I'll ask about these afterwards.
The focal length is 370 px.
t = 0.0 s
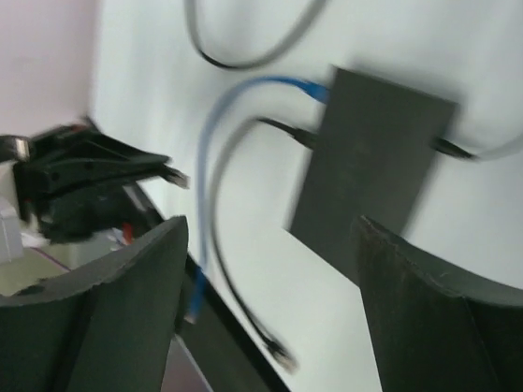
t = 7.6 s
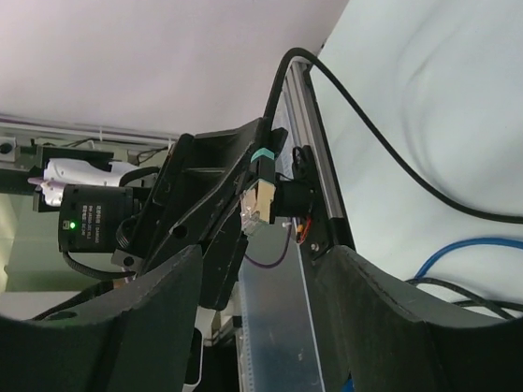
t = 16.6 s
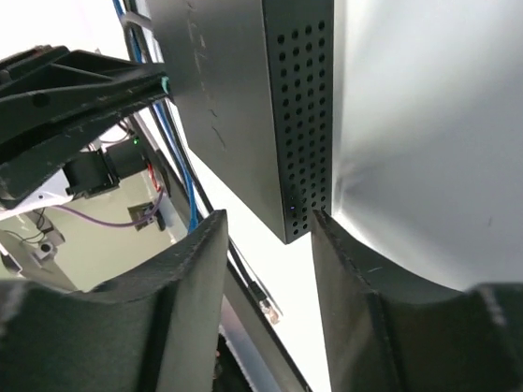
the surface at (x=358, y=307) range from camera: 7.1 centimetres
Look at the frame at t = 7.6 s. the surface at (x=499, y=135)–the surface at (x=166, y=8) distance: 55.6 centimetres
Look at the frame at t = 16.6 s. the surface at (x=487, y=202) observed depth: 8.9 centimetres
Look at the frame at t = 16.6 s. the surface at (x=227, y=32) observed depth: 12.8 centimetres
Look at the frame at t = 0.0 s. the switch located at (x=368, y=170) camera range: 28.3 centimetres
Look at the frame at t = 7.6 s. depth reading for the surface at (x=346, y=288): 8.0 centimetres
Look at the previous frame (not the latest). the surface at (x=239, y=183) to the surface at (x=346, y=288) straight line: 12.6 centimetres
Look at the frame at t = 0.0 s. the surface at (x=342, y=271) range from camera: 31.5 centimetres
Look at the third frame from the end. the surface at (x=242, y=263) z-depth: 45.1 centimetres
